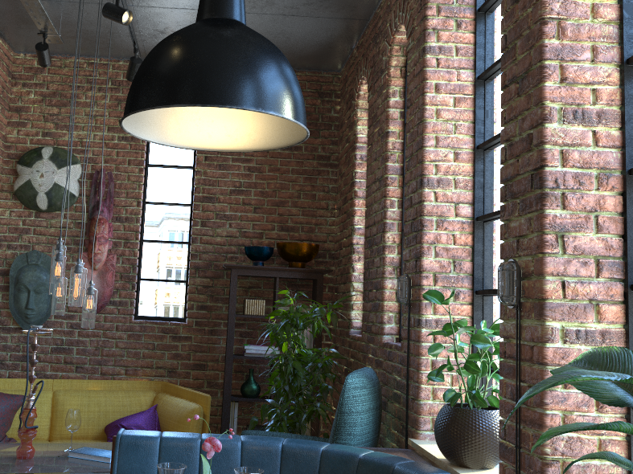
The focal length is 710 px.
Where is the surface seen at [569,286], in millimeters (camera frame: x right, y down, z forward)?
(733, 143, 2188)

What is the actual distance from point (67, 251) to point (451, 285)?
3.25 metres

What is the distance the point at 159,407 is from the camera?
16.6ft

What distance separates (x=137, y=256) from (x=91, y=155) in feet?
2.95

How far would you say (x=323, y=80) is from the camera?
582cm

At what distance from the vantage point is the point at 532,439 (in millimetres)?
2208

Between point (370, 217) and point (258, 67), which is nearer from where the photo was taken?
point (258, 67)

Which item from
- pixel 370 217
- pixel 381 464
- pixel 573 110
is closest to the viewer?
pixel 573 110

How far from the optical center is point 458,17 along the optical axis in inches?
139

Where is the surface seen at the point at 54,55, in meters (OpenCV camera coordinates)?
(-2.12, -1.48, 5.50)

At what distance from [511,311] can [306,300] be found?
335 cm

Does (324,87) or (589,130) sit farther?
(324,87)

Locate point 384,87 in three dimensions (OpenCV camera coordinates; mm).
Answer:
(398, -893, 4288)

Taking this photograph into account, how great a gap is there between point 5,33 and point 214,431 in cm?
342

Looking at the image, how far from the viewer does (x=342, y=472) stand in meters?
2.89

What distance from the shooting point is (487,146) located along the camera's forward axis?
3.40 m

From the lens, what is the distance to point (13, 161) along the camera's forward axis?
538 cm

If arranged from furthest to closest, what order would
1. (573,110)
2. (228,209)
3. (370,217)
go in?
(228,209)
(370,217)
(573,110)

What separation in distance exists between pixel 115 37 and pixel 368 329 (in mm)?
2848

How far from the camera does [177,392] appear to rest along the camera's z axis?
17.0 ft

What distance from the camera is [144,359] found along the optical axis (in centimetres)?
541

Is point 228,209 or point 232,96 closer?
point 232,96

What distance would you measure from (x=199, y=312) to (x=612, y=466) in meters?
3.78
